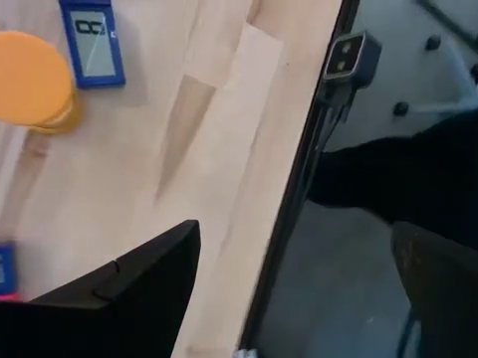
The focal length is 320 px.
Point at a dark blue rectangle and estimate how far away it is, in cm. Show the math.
Location: (91, 40)
Endpoints: (69, 47), (117, 38)
Size in pixels = √((117 − 69)² + (47 − 38)²) = 49 px
True size ≈ 3.4 cm
Distance = focal length × true size / size in pixels = 320 × 3.4 / 49 = 22.2 cm
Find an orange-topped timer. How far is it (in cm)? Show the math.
Location: (16, 78)
Endpoints: (9, 122), (37, 37)
Size in pixels = √((37 − 9)² + (122 − 37)²) = 89 px
True size ≈ 4.3 cm
Distance = focal length × true size / size in pixels = 320 × 4.3 / 89 = 15.5 cm
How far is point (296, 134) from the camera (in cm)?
34.1
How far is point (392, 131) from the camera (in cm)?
158.0
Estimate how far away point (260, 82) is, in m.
0.32
